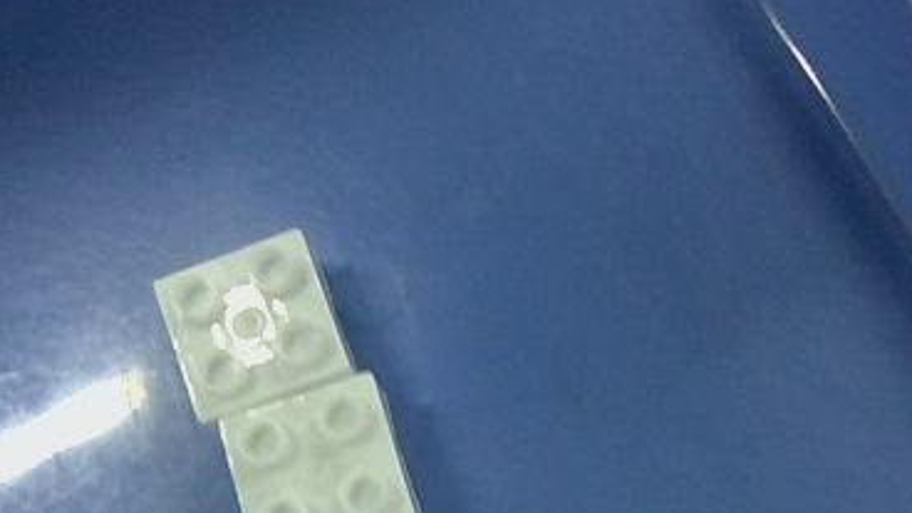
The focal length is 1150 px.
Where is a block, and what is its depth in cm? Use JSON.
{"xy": [315, 464], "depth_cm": 22.4}
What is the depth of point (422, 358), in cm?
24.6
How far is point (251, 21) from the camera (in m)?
0.27
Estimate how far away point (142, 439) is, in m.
0.25
